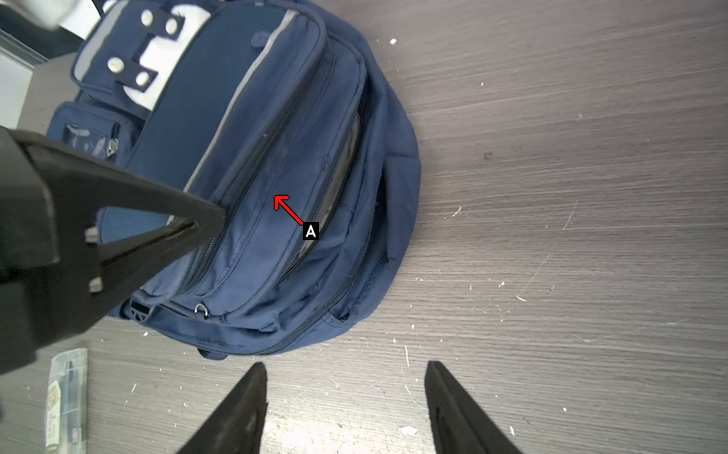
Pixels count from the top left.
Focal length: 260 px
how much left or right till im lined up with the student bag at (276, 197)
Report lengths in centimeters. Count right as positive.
-4.6
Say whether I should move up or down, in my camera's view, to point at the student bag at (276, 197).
up
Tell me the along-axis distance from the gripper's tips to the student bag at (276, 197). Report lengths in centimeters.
9.7
